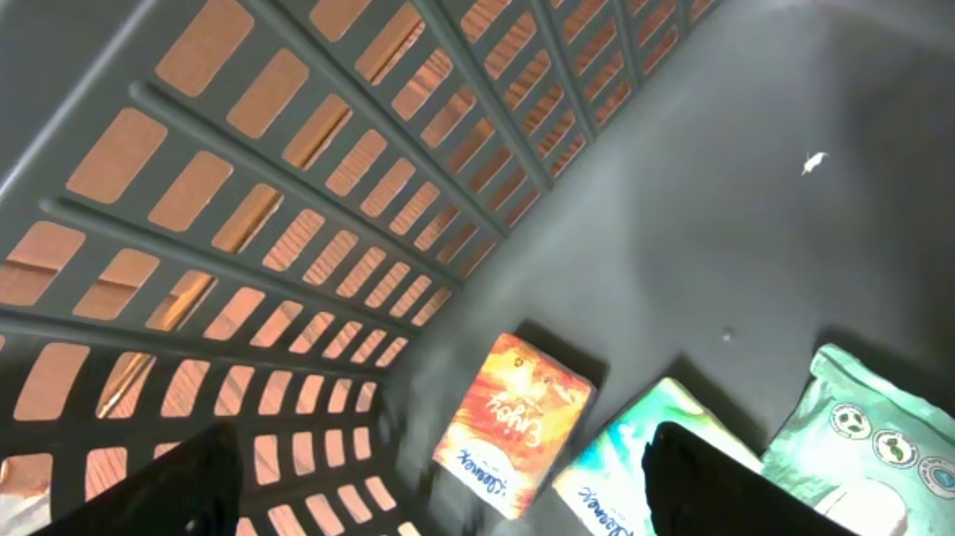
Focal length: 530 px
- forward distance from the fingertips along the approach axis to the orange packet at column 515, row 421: 4.8 inches
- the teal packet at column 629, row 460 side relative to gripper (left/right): right
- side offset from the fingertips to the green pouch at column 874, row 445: right by 6.5 inches
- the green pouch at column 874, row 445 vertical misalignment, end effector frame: down by 2.9 inches
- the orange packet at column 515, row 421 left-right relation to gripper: right
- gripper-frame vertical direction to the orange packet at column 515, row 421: down
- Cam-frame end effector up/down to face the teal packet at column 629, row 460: down
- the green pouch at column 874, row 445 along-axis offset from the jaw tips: 3.0 inches
